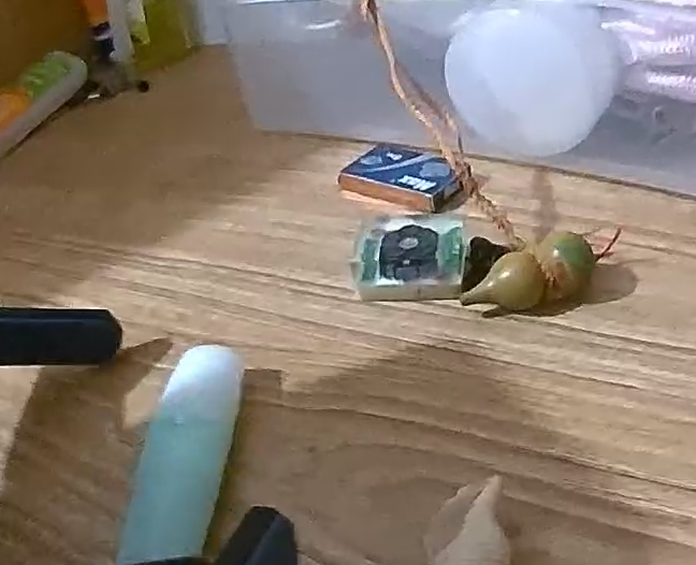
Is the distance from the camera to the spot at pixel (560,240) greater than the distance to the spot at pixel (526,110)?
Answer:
No
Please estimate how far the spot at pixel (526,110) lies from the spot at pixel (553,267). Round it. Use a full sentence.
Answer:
Between the spot at pixel (526,110) and the spot at pixel (553,267), the distance is 8 cm.
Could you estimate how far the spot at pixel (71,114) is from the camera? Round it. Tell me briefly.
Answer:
The depth of the spot at pixel (71,114) is 44 cm.
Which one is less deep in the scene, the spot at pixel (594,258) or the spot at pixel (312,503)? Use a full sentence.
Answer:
Of the spot at pixel (594,258) and the spot at pixel (312,503), nearest the camera position is the spot at pixel (312,503).
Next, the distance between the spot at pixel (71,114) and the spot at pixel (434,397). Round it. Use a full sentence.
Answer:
The spot at pixel (71,114) and the spot at pixel (434,397) sit about 38 cm from each other.
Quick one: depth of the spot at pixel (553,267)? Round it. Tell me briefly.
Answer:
The spot at pixel (553,267) sits 18 cm from the camera.
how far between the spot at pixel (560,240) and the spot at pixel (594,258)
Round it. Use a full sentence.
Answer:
Between the spot at pixel (560,240) and the spot at pixel (594,258), the distance is 1 cm.
